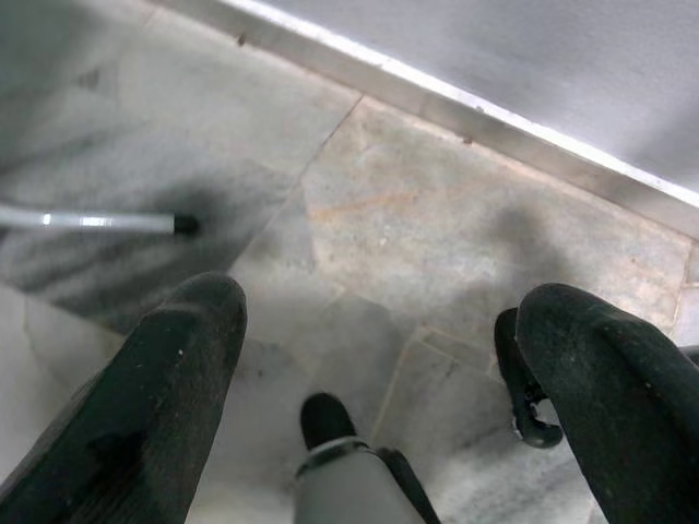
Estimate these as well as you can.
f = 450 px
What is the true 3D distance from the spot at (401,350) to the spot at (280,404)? 7.4 inches
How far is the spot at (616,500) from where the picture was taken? 2.8 inches
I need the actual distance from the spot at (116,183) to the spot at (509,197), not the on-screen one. 23.9 inches
